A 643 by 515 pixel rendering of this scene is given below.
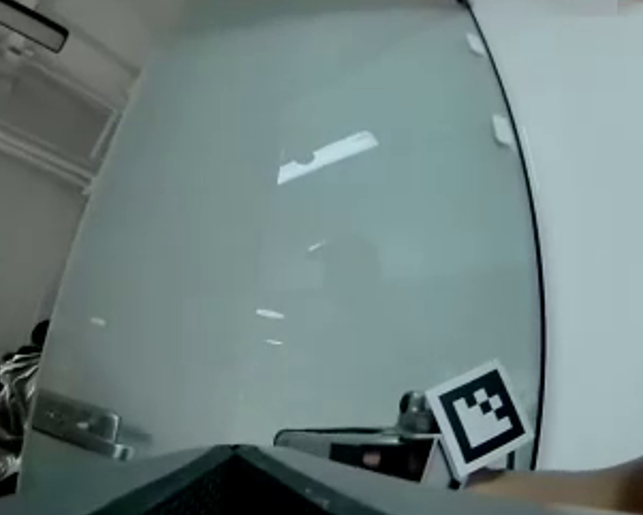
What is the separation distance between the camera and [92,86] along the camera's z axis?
235.7 centimetres

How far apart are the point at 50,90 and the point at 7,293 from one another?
202.7 centimetres

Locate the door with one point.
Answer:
(283, 285)

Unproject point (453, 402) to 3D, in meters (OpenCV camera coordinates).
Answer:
(0.116, 0.117, 0.261)

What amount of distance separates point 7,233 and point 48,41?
1.843m

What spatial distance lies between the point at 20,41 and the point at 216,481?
291.5 cm

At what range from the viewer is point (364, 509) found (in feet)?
0.222

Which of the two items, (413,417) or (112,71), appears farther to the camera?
(112,71)

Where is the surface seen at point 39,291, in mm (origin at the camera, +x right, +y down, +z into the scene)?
(-2610, 274, 2259)

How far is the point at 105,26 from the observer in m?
1.909

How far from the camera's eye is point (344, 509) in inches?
2.64

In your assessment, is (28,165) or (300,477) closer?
(300,477)

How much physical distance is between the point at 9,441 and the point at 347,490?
72.15 inches

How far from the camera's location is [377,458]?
0.228 meters

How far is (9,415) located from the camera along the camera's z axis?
38.03 inches

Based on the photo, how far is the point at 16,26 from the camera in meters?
1.126

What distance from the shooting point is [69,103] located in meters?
2.367

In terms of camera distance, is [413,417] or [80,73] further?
[80,73]
